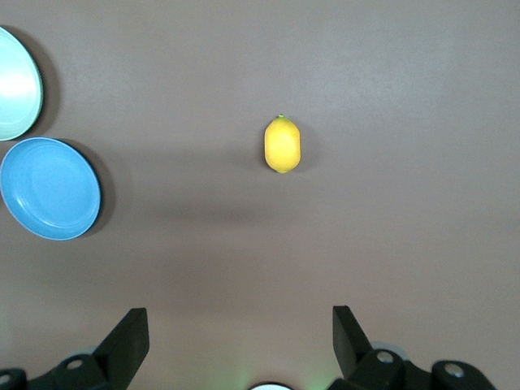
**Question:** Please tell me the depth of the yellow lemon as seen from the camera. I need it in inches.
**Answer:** about 18.6 inches

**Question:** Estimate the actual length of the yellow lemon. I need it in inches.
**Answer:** about 3.6 inches

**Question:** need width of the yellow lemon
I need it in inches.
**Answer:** about 2.2 inches

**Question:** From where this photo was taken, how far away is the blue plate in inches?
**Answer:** about 23.9 inches

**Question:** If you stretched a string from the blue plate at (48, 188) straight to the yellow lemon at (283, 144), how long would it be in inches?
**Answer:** about 18.6 inches

